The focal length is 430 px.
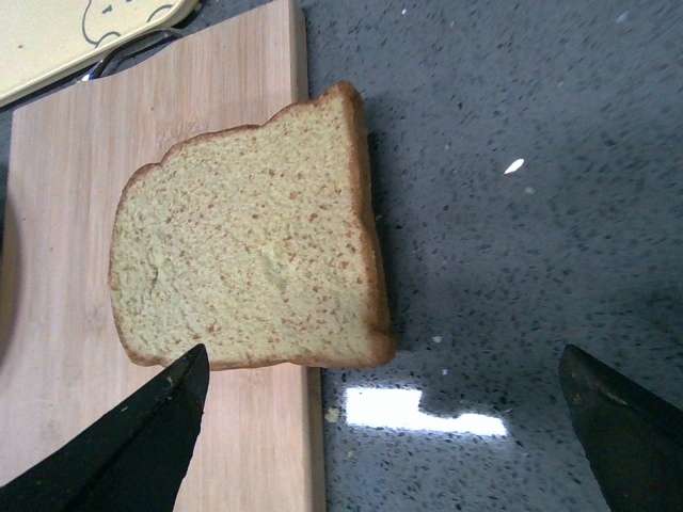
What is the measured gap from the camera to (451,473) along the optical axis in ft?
0.548

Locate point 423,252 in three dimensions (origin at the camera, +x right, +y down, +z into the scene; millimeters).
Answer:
(35, -4, 183)

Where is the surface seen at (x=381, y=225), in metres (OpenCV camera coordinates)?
(0.018, -0.016, 0.192)

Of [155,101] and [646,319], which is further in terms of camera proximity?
[155,101]

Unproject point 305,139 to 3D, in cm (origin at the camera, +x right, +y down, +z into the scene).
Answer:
(-1.5, -5.1, 17.8)

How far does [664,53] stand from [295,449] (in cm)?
21.0

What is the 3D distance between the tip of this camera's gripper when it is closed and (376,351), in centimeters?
5.5

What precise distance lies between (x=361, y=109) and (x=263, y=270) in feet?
0.263

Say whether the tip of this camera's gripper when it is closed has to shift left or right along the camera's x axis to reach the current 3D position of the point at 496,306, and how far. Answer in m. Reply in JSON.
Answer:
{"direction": "right", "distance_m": 0.053}

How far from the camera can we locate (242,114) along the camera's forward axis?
0.706 feet

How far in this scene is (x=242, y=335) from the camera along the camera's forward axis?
7.09 inches

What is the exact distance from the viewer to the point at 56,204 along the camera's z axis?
0.272 m

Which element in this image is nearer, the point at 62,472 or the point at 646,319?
the point at 62,472

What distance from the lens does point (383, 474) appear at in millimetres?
178

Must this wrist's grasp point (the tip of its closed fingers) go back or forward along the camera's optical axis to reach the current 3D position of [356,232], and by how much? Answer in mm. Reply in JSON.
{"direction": "forward", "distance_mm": 64}

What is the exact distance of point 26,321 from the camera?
0.888ft

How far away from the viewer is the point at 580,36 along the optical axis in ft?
0.551

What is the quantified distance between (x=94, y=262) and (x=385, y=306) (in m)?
0.184

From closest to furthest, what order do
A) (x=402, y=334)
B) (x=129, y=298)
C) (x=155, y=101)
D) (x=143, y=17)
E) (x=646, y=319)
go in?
(x=646, y=319) → (x=402, y=334) → (x=129, y=298) → (x=155, y=101) → (x=143, y=17)

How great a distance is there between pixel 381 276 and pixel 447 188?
50 mm

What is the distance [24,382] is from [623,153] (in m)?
0.342

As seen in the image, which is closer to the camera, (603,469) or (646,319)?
(603,469)

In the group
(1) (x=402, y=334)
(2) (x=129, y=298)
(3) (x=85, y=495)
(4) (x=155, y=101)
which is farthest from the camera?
(4) (x=155, y=101)

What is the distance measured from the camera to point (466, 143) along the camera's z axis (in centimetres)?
18.1

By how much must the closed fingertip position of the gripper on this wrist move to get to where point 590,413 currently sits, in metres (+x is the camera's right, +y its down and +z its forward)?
(0.045, 0.010, -0.010)

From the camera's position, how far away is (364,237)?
6.43 inches
